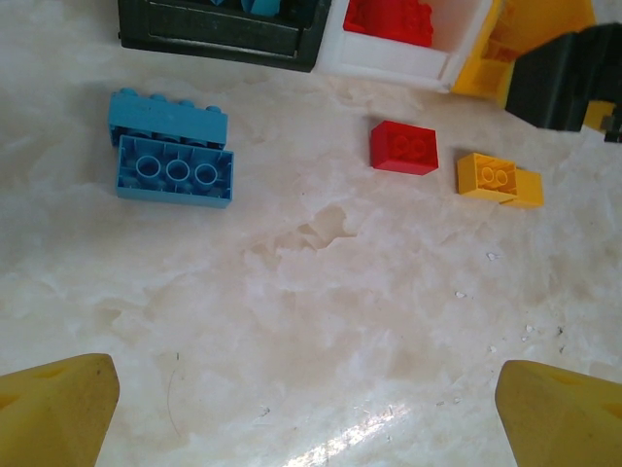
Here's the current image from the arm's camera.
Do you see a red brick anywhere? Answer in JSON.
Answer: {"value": true}
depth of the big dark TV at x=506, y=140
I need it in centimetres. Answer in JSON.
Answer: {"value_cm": null}
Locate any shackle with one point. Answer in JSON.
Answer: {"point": null}
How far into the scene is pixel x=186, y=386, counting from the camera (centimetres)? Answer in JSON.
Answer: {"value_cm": 22.2}
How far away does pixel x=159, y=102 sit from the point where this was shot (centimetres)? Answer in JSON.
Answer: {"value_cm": 21.3}
